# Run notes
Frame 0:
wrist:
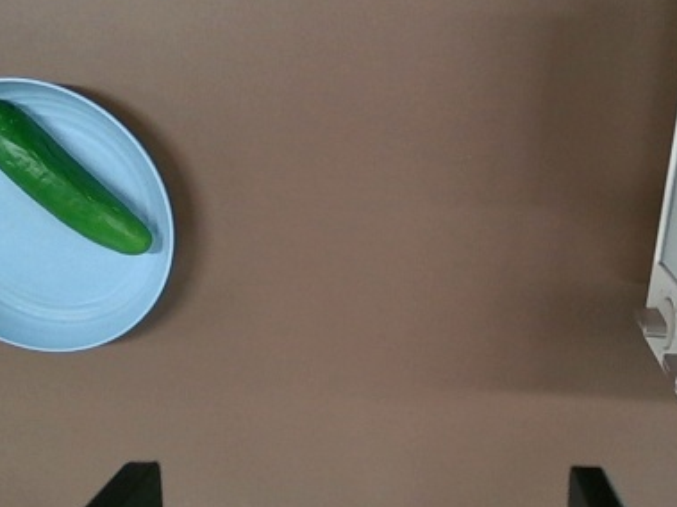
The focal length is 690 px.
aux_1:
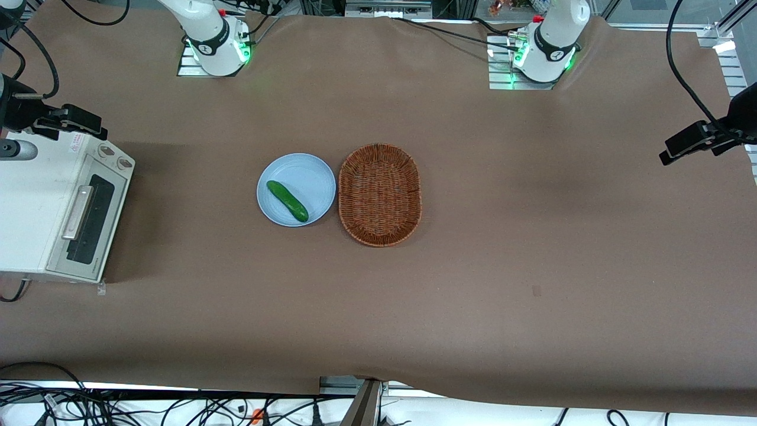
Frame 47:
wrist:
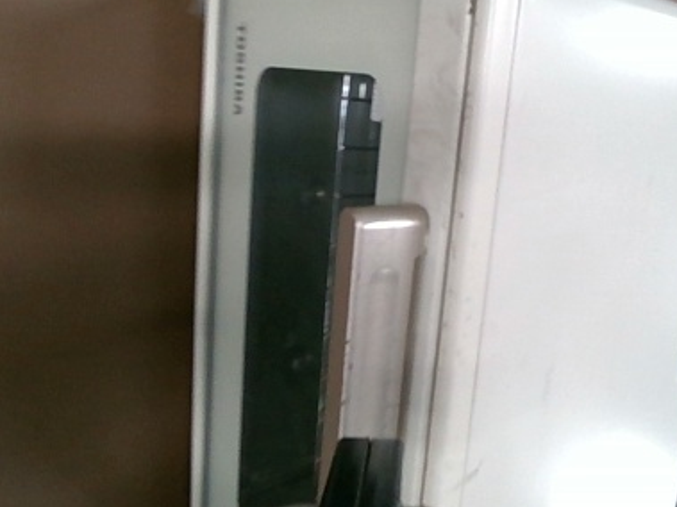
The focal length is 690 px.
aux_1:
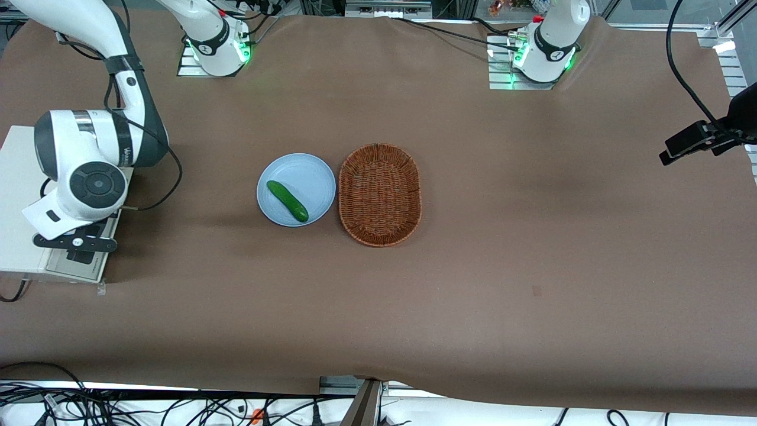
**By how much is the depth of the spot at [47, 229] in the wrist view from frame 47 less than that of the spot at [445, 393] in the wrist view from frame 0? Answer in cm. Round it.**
26 centimeters.

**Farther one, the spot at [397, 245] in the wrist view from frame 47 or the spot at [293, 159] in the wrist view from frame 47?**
The spot at [293, 159] in the wrist view from frame 47.

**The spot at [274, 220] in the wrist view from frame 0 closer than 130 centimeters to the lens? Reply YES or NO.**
YES.

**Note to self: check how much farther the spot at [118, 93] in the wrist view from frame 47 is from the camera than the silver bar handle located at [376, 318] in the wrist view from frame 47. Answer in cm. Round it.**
13 centimeters.

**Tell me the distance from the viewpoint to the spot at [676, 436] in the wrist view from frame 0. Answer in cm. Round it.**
58 centimeters.

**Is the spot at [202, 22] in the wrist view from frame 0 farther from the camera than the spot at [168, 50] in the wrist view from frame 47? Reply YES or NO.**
YES.

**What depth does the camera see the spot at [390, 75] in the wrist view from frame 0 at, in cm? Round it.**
52 centimeters.

